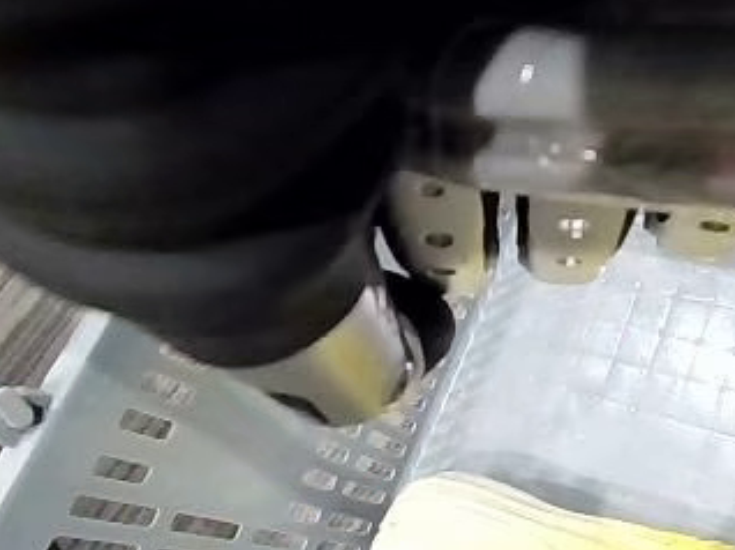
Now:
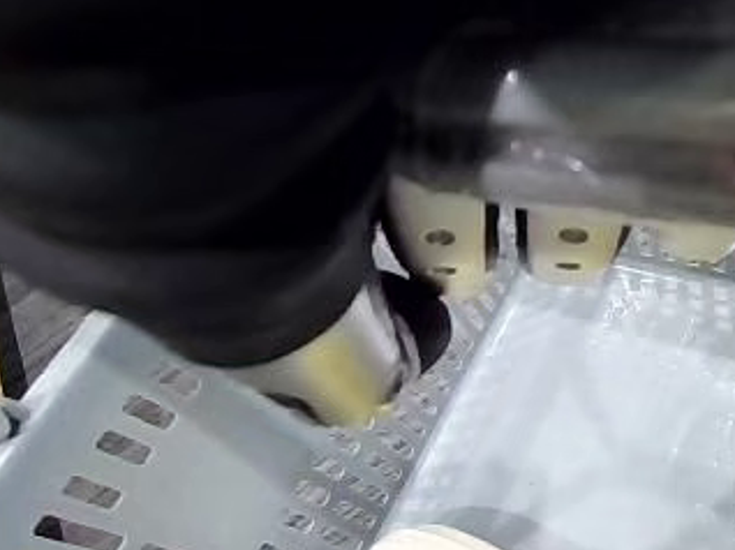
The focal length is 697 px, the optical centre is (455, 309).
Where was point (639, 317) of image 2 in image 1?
hidden
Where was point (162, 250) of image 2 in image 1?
on the gripper
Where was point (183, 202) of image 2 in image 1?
on the gripper
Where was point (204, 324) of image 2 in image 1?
on the gripper
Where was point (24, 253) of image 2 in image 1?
on the gripper
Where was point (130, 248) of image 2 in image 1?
on the gripper
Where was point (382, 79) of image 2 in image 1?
on the gripper
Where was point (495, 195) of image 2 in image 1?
on the gripper
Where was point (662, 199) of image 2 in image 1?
on the gripper
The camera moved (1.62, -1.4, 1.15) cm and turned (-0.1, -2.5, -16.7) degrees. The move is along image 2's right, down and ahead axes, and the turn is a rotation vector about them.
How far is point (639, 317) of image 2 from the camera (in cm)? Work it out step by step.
Match in image 1: hidden, so can't triangulate
Depth ~ 40.5 cm
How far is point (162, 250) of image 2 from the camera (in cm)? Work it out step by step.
Match in image 1: it moves with the camera, so can't triangulate
Depth ~ 6.7 cm
